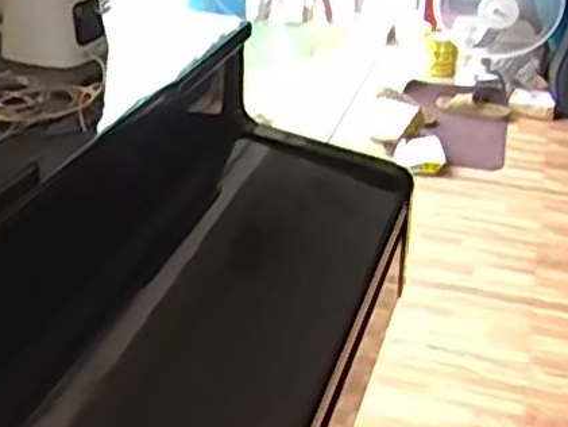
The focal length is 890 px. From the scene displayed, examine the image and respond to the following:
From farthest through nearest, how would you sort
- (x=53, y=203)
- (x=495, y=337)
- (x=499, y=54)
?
(x=499, y=54), (x=495, y=337), (x=53, y=203)

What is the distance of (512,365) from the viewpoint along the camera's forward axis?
1783 mm

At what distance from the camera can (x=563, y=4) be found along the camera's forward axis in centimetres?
253.9

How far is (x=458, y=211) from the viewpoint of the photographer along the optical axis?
230.2 centimetres

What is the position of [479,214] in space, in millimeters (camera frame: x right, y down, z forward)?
(509, 2, 2288)

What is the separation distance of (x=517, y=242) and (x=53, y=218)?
4.535 ft

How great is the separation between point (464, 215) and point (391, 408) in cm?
75.8

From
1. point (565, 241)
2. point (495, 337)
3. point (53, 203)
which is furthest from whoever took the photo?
point (565, 241)

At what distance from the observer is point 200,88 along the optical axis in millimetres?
881

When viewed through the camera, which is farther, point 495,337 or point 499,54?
point 499,54

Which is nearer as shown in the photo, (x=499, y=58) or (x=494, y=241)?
(x=494, y=241)

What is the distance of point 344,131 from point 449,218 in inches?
27.64

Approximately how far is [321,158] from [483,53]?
2.086m

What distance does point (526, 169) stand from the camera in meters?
2.432

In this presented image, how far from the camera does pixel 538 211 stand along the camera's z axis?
2.282 meters

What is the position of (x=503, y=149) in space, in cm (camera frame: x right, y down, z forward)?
(64.3, -18.7, 255.7)

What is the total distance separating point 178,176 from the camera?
0.993 m

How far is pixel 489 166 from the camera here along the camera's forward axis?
97.42 inches

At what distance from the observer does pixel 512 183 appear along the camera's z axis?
239.0 cm

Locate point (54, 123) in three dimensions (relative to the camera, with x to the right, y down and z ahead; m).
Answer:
(-0.169, -0.066, 0.664)

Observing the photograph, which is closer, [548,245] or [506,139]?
[548,245]

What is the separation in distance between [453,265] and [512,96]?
897mm

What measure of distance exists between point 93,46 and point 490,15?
6.845 feet
